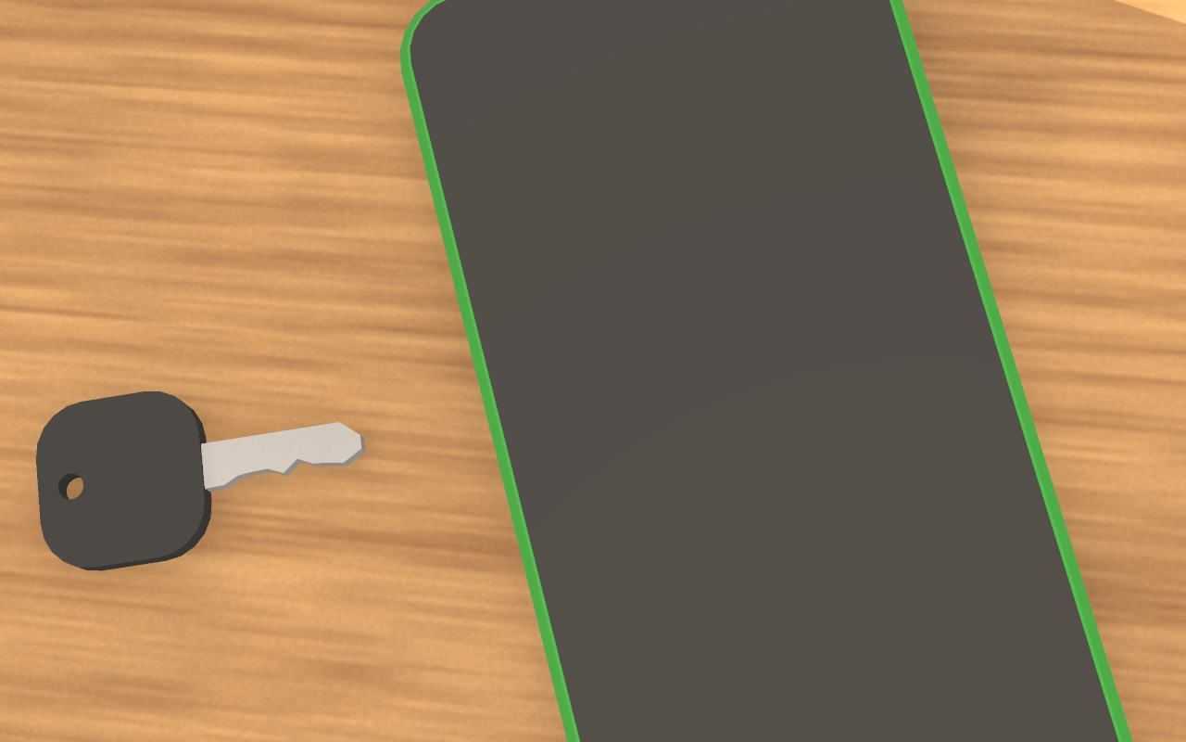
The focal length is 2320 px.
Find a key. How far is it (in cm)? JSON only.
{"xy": [154, 475], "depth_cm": 35.2}
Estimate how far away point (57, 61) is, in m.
0.374
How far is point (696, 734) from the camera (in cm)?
32.7
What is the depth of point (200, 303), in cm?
36.1
